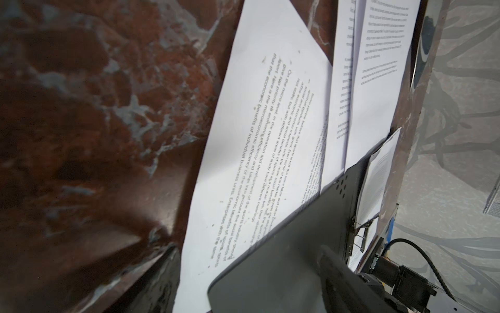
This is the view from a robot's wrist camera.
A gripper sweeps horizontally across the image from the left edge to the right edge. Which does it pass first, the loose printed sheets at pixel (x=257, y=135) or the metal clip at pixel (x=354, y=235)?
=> the loose printed sheets
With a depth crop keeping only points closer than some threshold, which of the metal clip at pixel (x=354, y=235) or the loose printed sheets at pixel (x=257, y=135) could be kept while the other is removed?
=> the loose printed sheets
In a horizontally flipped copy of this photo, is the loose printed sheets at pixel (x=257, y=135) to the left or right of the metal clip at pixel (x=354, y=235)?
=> right
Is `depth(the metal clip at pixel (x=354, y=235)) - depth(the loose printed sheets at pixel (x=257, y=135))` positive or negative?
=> positive
